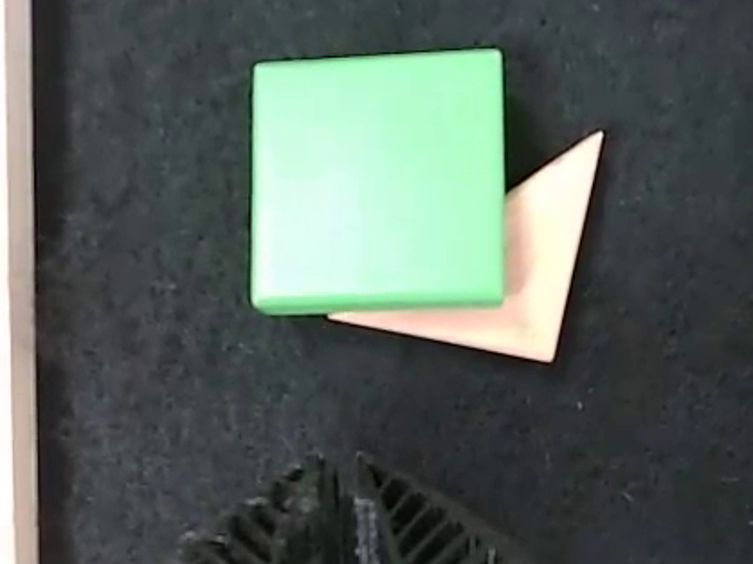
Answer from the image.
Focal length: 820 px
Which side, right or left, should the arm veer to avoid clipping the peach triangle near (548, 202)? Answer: Left
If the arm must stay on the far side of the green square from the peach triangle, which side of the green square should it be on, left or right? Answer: Left
